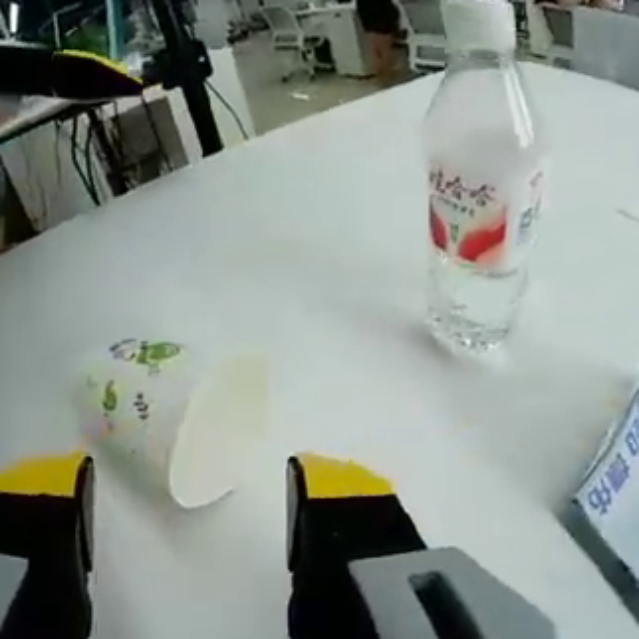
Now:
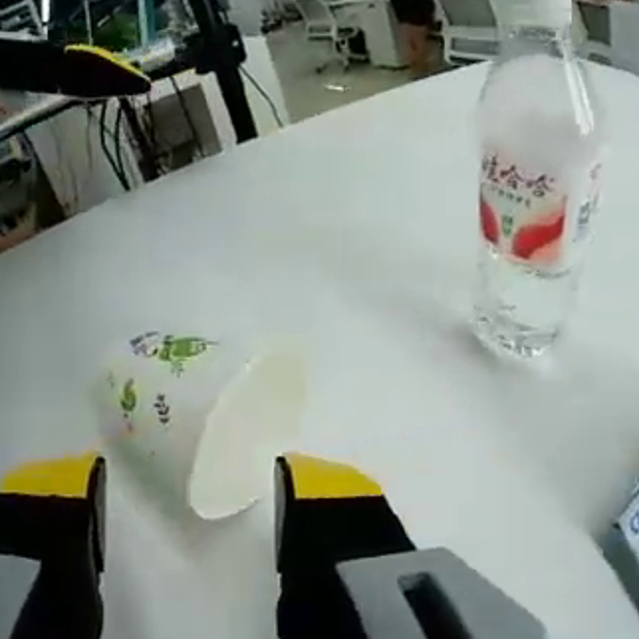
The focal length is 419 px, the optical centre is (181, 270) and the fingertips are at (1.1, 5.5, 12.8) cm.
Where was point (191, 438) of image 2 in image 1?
[168, 435]
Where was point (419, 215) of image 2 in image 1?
[376, 223]
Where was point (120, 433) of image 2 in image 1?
[100, 433]
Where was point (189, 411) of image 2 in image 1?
[166, 410]
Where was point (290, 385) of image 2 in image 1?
[255, 386]
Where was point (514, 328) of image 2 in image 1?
[466, 325]
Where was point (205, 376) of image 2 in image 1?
[179, 377]
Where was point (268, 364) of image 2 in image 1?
[235, 366]
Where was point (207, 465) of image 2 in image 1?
[184, 459]
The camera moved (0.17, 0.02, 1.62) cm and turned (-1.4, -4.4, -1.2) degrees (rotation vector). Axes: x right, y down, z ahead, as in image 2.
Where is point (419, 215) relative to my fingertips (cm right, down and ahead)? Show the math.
Same point in image 1: (376, 223)
Lens distortion: too large to triangulate
Depth by eye ~ 27.7 cm
Right of the camera ~ 17.9 cm
Down from the camera ~ -4.1 cm
Offset = (right, down, depth) - fingertips = (17.9, -4.1, 27.7) - (1.1, 5.5, 12.8) = (16.8, -9.6, 14.9) cm
Between the fingers? no
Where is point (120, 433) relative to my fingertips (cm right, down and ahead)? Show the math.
Same point in image 1: (100, 433)
Lens distortion: small
Corrected for the turn = (100, 433) rotated by (1.4, 4.4, 1.2) degrees = (130, 418)
Disparity in y = 418 - 433 = -15 px
Pixels from centre = 418 - 270 = 148 px
Depth = (focal length * move down - pixels from centre * move ahead) / disparity = (419 * 0.02 - 148 * 1.62) / (-15) = (8.38 - 239.76) / (-15) = -231.38 / (-15) = 15.4 cm
Right of the camera ~ -2.4 cm
Down from the camera ~ 6.5 cm
Offset = (right, down, depth) - fingertips = (-2.4, 6.5, 15.4) - (1.1, 5.5, 12.8) = (-3.5, 1.0, 2.6) cm
Between the fingers? no
